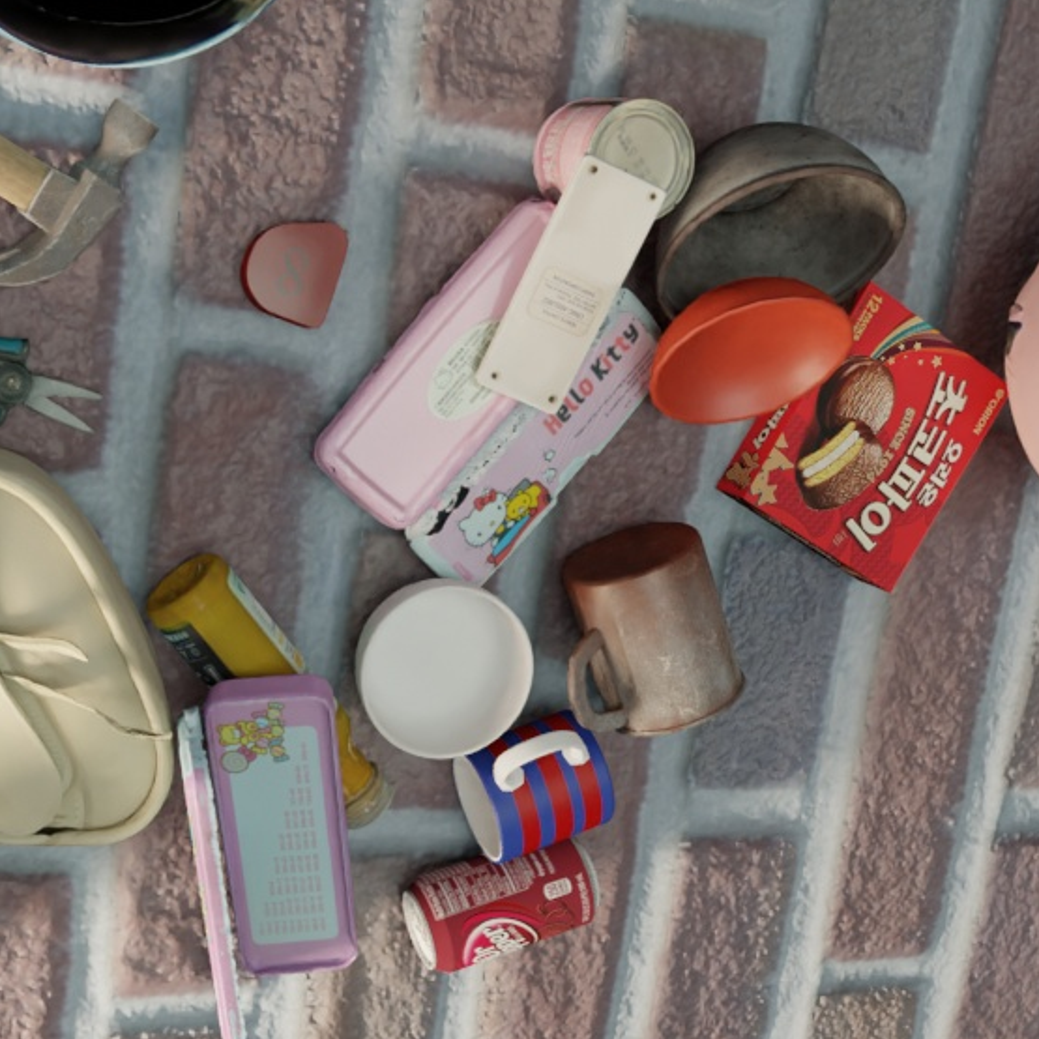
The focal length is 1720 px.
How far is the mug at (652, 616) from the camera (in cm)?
103.9
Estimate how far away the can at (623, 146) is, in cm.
96.2
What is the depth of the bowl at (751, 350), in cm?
100.9
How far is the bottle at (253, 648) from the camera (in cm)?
99.5
